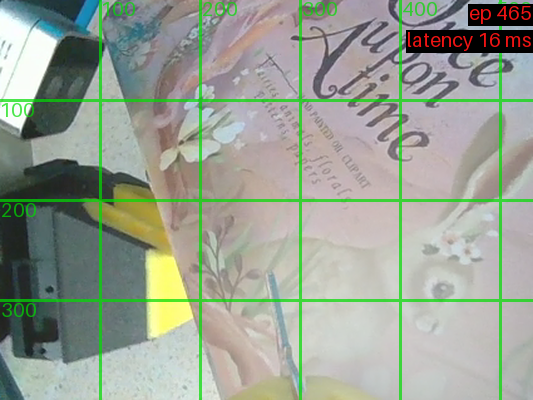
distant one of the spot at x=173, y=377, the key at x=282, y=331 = The spot at x=173, y=377
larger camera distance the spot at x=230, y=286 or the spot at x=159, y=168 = The spot at x=159, y=168
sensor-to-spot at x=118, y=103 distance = 485 mm
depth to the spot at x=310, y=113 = 150 mm
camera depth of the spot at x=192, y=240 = 147 mm
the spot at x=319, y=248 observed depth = 124 mm
